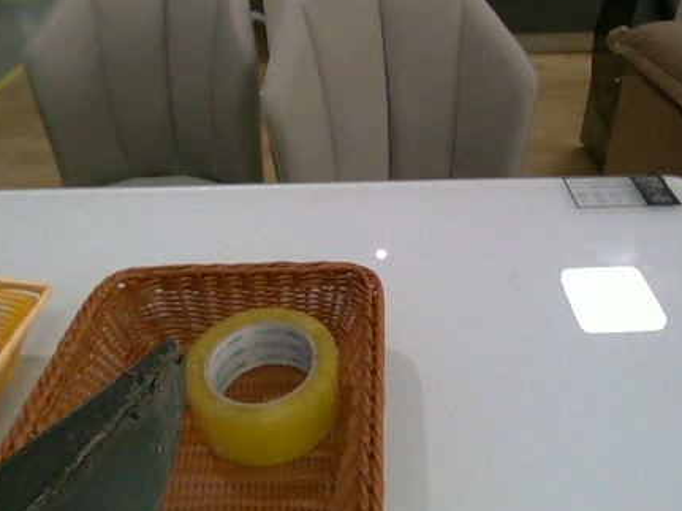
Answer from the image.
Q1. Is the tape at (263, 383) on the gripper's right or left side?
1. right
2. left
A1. 2

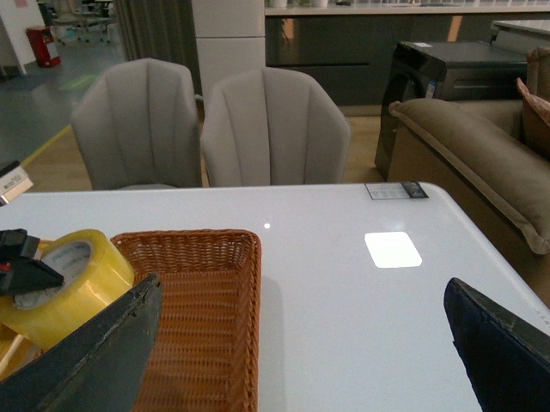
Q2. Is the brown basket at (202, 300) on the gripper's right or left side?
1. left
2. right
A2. 1

